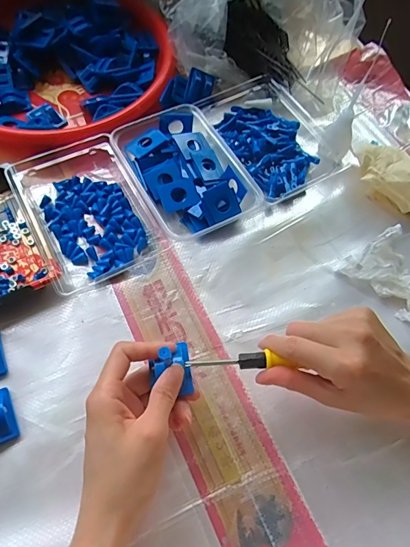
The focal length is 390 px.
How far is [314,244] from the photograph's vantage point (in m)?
0.438

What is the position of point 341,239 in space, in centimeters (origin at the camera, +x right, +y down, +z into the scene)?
(15.3, -3.8, 43.8)

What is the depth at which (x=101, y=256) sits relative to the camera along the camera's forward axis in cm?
41.5

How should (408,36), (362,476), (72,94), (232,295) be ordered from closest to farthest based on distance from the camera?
(362,476) → (232,295) → (72,94) → (408,36)

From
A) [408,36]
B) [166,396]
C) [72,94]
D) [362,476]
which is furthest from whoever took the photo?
[408,36]

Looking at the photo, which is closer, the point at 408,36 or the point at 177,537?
the point at 177,537

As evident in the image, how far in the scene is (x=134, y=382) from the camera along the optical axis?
0.321 meters

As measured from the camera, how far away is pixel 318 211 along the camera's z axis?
17.85 inches

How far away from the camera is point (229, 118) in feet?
1.630

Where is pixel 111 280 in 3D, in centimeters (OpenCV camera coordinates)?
(-9.7, 0.7, 40.5)

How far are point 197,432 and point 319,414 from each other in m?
0.110

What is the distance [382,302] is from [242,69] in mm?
355

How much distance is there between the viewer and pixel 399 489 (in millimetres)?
334

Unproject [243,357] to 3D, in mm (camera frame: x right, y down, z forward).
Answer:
(31, 69, 322)

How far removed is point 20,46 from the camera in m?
0.509

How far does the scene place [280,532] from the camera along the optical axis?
308 mm

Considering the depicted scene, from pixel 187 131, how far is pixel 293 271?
0.704 ft

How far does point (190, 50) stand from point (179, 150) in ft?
0.549

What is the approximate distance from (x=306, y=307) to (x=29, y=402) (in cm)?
27.5

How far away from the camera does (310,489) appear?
0.326 metres

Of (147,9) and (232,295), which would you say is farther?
(147,9)

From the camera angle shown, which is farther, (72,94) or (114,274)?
(72,94)

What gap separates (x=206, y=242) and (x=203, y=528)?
0.266m
